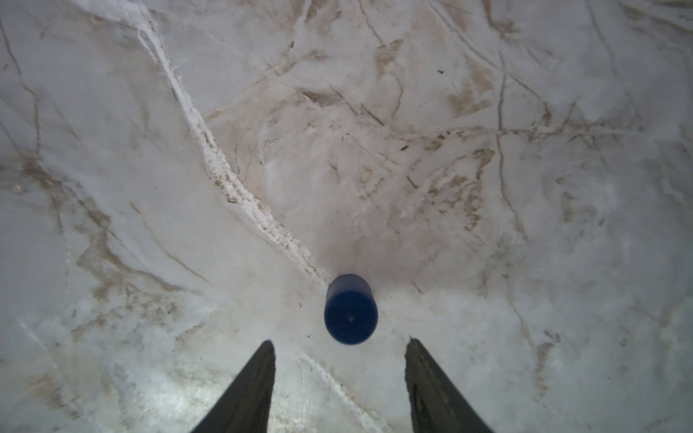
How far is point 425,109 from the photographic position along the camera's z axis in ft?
0.44

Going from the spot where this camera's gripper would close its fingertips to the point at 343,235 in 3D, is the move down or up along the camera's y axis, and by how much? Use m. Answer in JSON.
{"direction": "up", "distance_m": 0.039}

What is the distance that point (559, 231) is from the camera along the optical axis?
0.438ft

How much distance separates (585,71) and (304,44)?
6.17 inches

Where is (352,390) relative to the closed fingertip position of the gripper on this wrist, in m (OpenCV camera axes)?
(0.007, 0.040, 0.039)

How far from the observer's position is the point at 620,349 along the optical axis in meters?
0.13

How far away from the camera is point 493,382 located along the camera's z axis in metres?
0.13

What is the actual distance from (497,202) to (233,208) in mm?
146

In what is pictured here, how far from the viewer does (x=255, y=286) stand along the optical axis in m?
0.13

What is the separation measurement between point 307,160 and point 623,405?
0.699ft

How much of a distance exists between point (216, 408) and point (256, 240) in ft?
0.26

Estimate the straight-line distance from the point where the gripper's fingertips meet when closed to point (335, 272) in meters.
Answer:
0.04

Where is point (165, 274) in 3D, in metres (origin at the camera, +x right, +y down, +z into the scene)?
(-0.097, 0.031, 0.135)

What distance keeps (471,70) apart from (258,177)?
131mm

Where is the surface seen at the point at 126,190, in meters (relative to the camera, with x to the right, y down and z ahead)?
(-0.120, -0.013, 0.136)

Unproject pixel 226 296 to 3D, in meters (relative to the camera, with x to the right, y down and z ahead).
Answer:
(-0.064, 0.042, 0.134)

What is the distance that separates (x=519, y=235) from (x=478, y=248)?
0.02 metres

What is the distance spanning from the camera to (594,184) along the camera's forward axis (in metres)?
0.13

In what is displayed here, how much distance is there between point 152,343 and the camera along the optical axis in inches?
5.29

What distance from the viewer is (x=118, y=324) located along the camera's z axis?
135mm

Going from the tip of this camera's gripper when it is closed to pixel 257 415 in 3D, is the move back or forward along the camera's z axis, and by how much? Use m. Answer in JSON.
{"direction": "back", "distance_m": 0.017}

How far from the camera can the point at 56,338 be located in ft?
0.44
